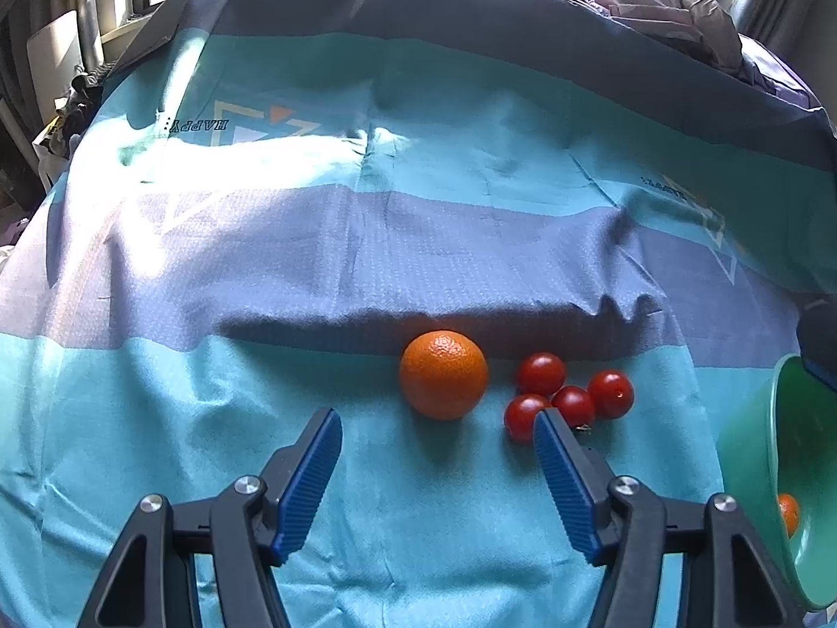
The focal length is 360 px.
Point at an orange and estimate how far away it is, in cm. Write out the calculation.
Position in the image: (443, 369)
Endpoints: (403, 355), (482, 394)
Size in pixels = sqrt((482 - 403)**2 + (394 - 355)**2) = 88 px
True size ~ 4.3 cm
Depth = focal length * true size / size in pixels = 360 * 4.3 / 88 = 17.6 cm
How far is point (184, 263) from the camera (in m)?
0.21
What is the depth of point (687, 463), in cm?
17.1
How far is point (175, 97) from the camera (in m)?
0.26
